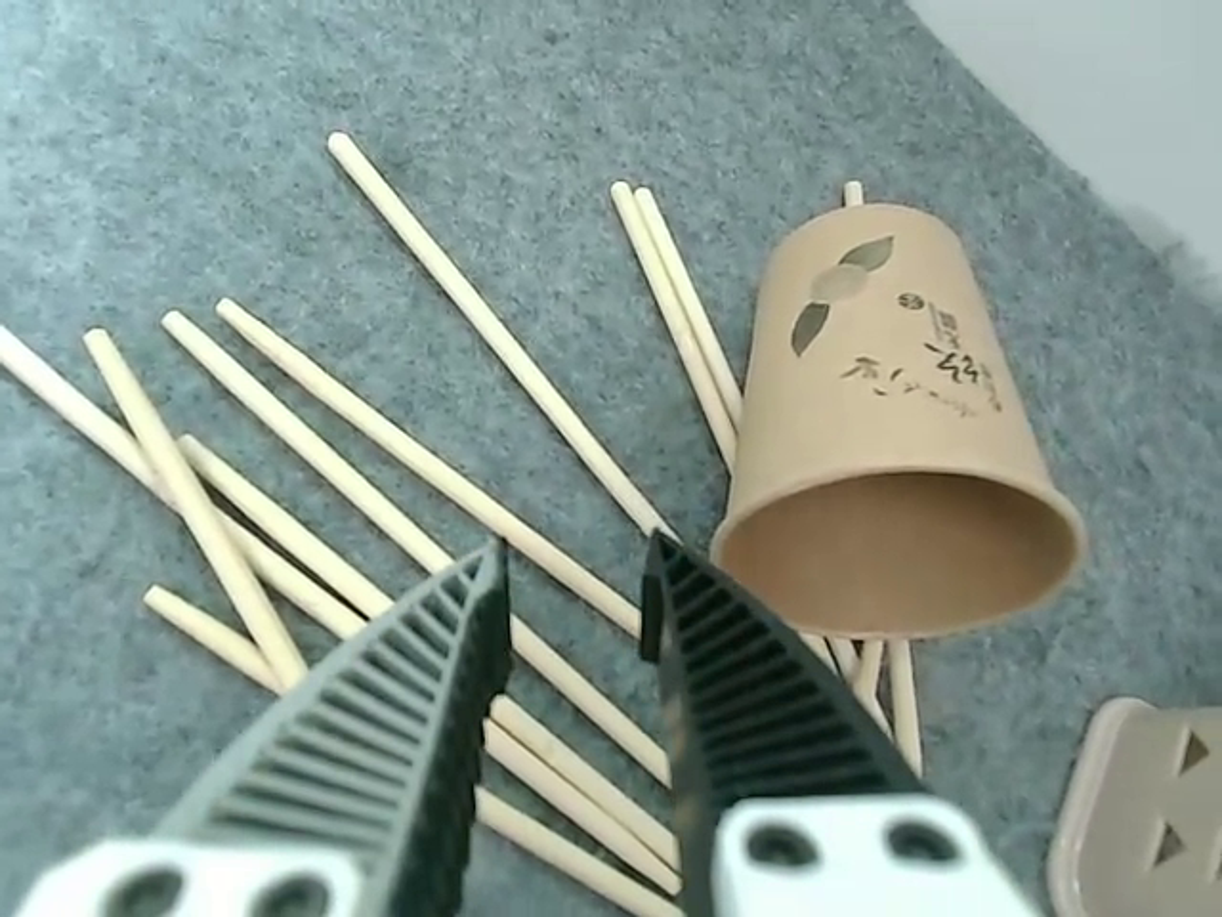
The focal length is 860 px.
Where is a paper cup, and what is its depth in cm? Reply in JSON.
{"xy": [888, 461], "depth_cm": 15.1}
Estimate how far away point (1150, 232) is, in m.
0.32
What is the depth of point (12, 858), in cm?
14.8
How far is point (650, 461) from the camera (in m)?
0.22
